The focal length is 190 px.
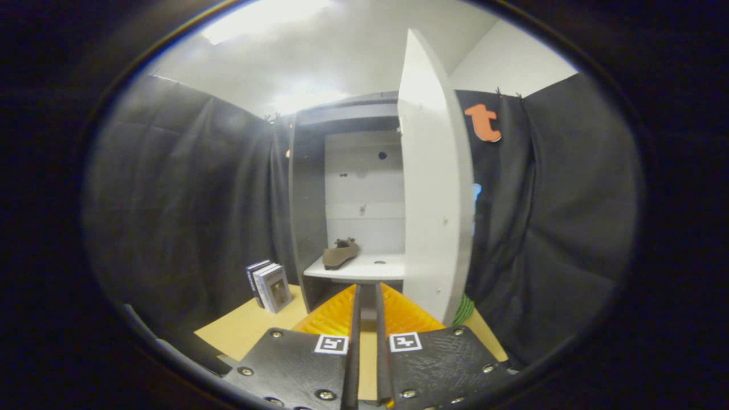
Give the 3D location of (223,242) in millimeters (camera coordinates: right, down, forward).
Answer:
(-794, 186, 778)

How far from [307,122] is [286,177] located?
1.890 feet

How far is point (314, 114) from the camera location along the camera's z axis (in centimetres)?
58.4

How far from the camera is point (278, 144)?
1.078 m

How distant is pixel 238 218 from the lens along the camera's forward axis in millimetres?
890

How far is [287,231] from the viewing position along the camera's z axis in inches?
42.66

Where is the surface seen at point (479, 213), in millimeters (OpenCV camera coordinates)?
(576, 8, 856)

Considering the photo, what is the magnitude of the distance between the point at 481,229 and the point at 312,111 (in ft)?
3.294

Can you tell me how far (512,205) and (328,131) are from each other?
0.980 m

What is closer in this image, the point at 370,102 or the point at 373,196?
the point at 370,102

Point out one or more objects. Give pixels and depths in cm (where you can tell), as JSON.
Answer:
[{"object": "tan counter", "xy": [245, 327], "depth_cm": 51.1}, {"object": "cabinet door", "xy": [435, 188]}, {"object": "shoe cabinet", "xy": [342, 199], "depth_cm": 76.2}, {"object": "brown shoe", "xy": [340, 254], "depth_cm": 58.0}]

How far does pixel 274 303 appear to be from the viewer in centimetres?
68.3

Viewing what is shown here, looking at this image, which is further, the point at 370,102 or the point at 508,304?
the point at 508,304

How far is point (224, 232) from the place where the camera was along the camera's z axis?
0.792 metres

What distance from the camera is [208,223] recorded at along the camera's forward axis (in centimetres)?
69.7

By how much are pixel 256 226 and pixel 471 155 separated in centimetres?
131.8

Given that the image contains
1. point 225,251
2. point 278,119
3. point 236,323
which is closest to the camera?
point 236,323

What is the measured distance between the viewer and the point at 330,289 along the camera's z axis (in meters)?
0.748
